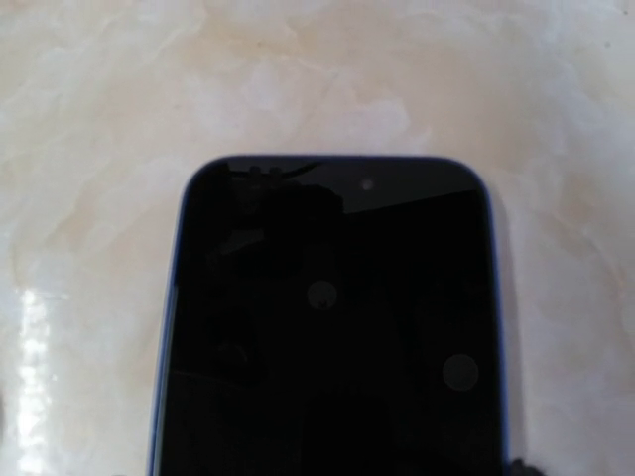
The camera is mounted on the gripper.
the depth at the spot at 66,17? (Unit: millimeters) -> About 156mm.
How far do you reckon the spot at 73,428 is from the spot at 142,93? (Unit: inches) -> About 3.7in.
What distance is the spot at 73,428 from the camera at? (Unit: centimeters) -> About 10.5cm.
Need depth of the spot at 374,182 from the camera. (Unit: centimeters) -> About 11.1cm.
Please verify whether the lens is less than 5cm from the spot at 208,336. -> No.
